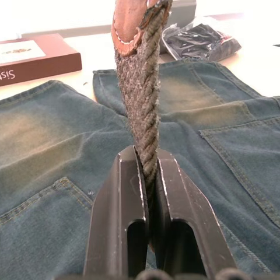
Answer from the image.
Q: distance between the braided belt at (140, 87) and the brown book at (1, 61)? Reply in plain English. Approximately 42.7 cm.
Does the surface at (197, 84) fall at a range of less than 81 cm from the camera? Yes
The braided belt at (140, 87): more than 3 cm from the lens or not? Yes
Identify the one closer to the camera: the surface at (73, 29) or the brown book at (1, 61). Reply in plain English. The brown book at (1, 61) is nearer the lens.
